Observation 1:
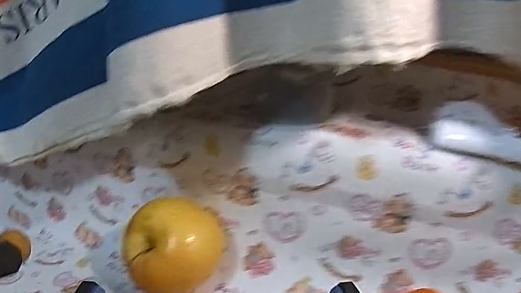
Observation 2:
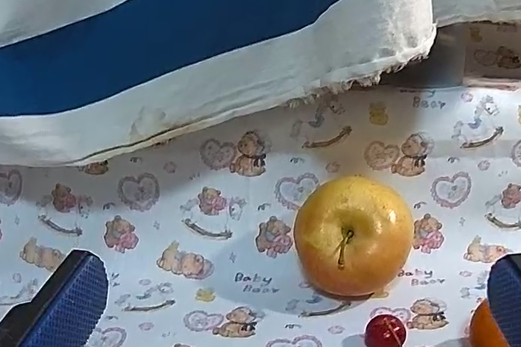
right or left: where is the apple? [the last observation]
right
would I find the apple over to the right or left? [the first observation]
left
